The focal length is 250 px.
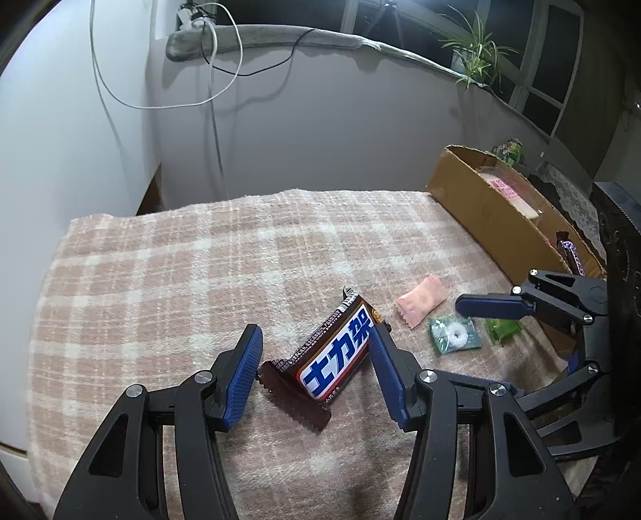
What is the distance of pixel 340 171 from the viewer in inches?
25.36

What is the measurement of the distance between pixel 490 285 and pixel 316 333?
0.562 feet

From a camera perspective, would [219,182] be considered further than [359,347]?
Yes

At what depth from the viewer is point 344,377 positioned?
0.10 metres

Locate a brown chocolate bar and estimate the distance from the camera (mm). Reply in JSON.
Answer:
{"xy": [332, 360], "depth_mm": 105}

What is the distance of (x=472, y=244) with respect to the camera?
215 mm

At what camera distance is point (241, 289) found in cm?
14.4

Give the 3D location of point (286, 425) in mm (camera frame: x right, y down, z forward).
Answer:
(-14, 76, 100)

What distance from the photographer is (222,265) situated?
15.4cm

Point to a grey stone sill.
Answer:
(280, 36)

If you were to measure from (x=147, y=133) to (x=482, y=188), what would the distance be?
571mm

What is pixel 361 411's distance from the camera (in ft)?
0.36

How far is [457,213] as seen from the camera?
230 millimetres

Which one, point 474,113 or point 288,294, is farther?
point 474,113

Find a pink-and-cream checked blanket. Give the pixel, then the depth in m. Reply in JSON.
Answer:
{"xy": [168, 280], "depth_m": 0.138}

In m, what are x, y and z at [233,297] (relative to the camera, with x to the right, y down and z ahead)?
(-0.049, 0.018, 0.140)

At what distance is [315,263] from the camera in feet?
0.55

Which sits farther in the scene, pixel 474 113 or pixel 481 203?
pixel 474 113

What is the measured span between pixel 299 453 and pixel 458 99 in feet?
2.77

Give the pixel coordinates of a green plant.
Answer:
[476, 52]

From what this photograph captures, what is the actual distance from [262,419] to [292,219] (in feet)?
0.47
